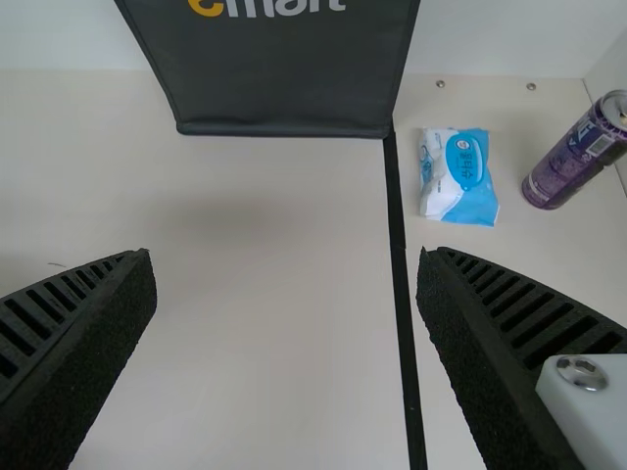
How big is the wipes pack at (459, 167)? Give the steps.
Real size ≈ 11.8 cm
Edges: (459, 130), (459, 222)
Apparent size = 222 − 130 = 92 px
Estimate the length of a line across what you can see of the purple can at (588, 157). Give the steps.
Real size ≈ 5.1 cm
Edges: (566, 135), (601, 170)
Apparent size = √((601 − 566)² + (170 − 135)²) = 49 px
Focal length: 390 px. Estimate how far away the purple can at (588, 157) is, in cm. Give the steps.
Depth = focal length × real size ÷ apparent size = 390 × 5.1 ÷ 49 = 40.6 cm
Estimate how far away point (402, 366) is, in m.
0.415
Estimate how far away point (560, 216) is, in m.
0.496
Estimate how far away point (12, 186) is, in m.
0.503
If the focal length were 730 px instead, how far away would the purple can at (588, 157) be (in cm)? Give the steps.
Depth = focal length × real size ÷ apparent size = 730 × 5.1 ÷ 49 = 76.0 cm
